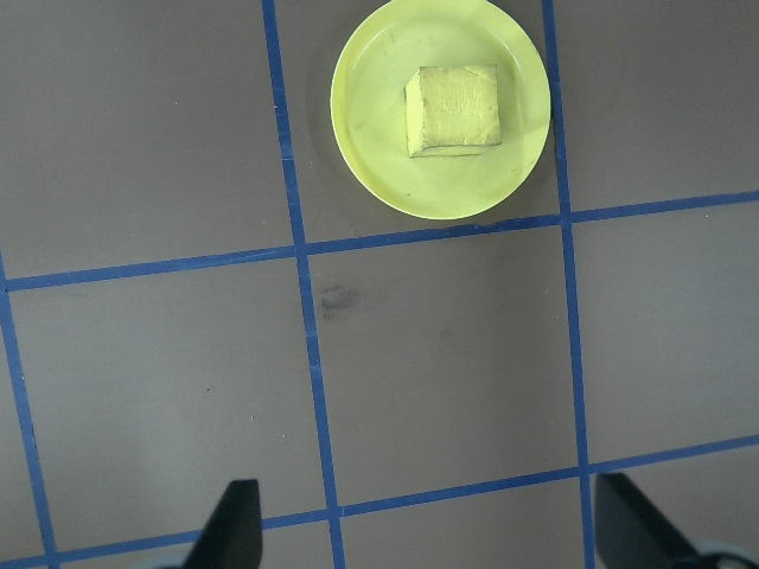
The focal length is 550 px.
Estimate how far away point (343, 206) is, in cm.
46.7
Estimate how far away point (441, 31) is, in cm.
45.8
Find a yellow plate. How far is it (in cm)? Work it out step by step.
Pixel: (409, 34)
Opposite edges: (331, 109), (549, 109)
Apparent span = 549 − 331 = 218 px
Physical span ≈ 18.3 cm
Distance = focal length × physical span ÷ apparent span = 550 × 18.3 ÷ 218 = 46.2 cm
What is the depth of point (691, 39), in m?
0.49
